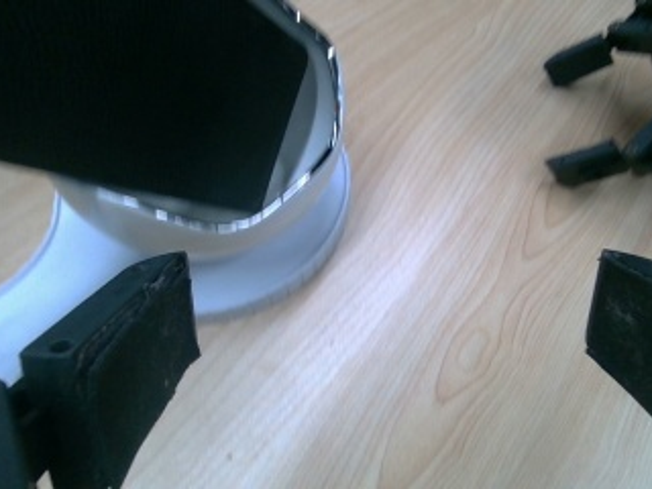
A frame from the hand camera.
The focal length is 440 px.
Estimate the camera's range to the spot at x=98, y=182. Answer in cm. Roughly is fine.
Its depth is about 16 cm.
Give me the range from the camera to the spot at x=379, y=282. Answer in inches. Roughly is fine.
The camera is 9 in from the spot at x=379, y=282.
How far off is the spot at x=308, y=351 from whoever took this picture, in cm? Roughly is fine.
22 cm from the camera.
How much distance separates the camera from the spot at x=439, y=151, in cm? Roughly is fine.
About 29 cm.
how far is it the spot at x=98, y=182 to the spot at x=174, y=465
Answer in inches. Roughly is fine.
Looks like 5 in.
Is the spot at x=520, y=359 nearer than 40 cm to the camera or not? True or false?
true
